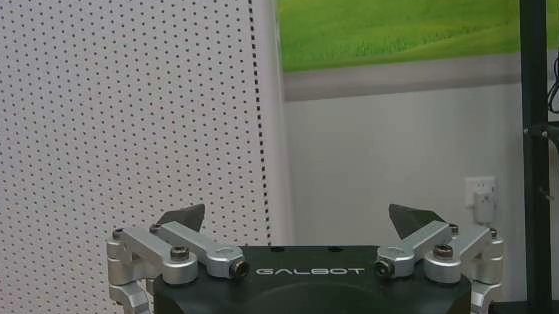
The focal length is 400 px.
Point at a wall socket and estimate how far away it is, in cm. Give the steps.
Pixel: (486, 183)
Edges: (465, 192), (495, 192)
Size in the image = 495 − 465 = 30 px
True size ≈ 8.0 cm
Depth = focal length × true size ÷ size in the image = 400 × 8.0 ÷ 30 = 106.7 cm
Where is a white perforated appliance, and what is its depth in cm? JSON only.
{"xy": [119, 68], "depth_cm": 63.1}
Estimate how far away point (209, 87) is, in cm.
62.2
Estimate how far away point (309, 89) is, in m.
1.128
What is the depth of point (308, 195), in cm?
116.0
